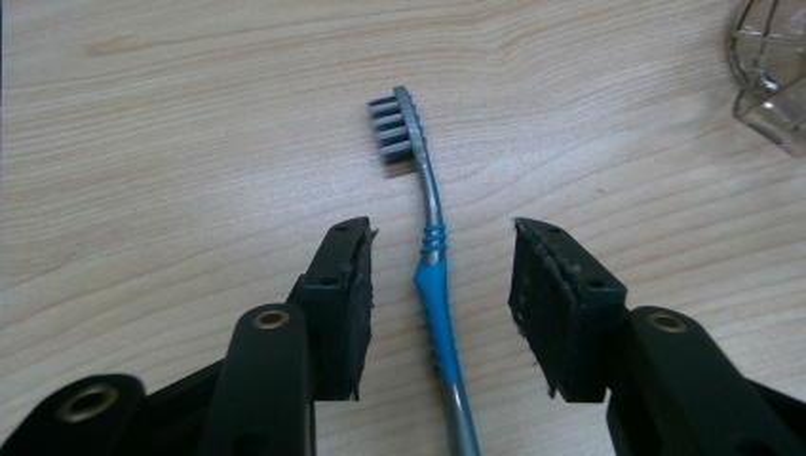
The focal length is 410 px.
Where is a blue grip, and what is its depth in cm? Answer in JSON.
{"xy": [432, 272], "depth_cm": 13.4}
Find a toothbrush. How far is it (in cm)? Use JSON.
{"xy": [392, 109], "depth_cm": 15.5}
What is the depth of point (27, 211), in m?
0.16
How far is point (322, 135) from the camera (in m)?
0.16
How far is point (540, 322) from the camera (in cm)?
8.9
